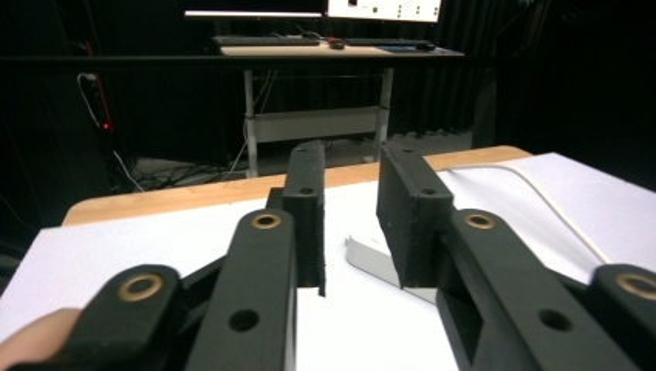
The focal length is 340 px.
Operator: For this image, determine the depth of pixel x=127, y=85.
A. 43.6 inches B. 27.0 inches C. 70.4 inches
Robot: C
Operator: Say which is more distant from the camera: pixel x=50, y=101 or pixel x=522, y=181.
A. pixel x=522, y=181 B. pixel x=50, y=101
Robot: B
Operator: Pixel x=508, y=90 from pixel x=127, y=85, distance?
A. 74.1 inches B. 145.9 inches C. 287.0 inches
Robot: A
